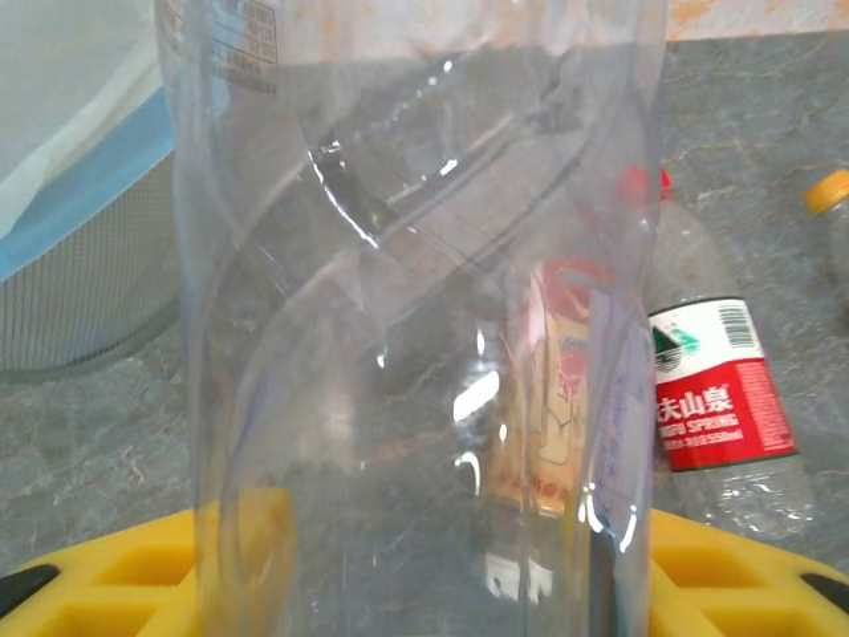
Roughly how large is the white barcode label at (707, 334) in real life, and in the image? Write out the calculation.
Actual size ≈ 5.6 cm
Edge pixels: (655, 348), (752, 323)
Size in the image = sqrt((752 - 655)^2 + (348 - 323)^2) = 100 px
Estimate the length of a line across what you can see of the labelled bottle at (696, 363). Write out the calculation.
Actual size ≈ 6.0 cm
Edge pixels: (656, 378), (759, 342)
Size in the image = sqrt((759 - 656)^2 + (378 - 342)^2) = 109 px
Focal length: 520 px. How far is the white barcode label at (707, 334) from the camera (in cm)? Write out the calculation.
Distance = focal length * actual size / size in the image = 520 * 5.6 / 100 = 29.1 cm
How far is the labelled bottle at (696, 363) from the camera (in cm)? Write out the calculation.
Distance = focal length * actual size / size in the image = 520 * 6.0 / 109 = 28.6 cm
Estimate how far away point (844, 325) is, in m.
0.36
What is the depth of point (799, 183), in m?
0.40
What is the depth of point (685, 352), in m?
0.29
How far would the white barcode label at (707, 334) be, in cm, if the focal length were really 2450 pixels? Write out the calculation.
Distance = focal length * actual size / size in the image = 2450 * 5.6 / 100 = 137.2 cm
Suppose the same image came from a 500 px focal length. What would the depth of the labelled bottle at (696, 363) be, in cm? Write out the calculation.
Distance = focal length * actual size / size in the image = 500 * 6.0 / 109 = 27.5 cm
